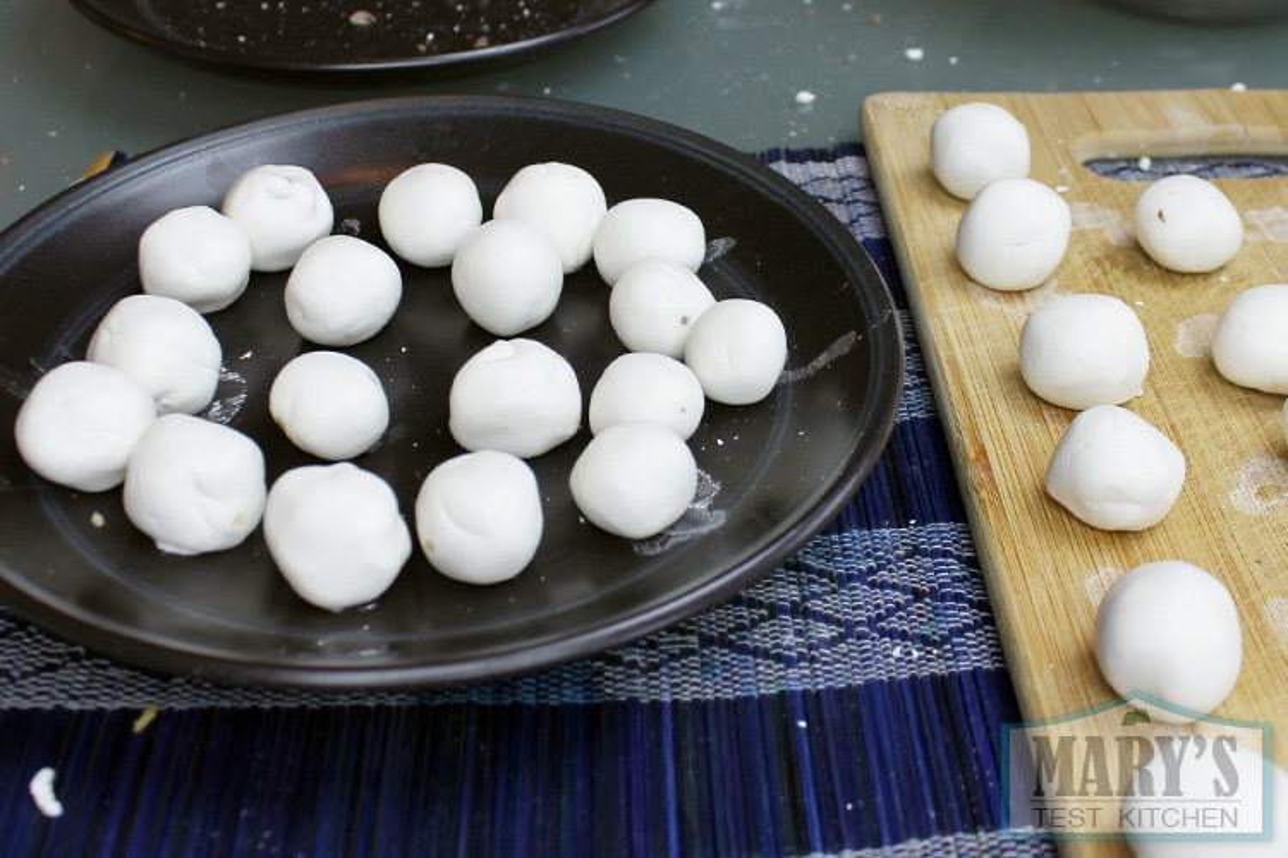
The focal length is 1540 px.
[request] Test: the dough ball with dimple at column 1170, row 637 width greater than 2 cm?
[reply] Yep.
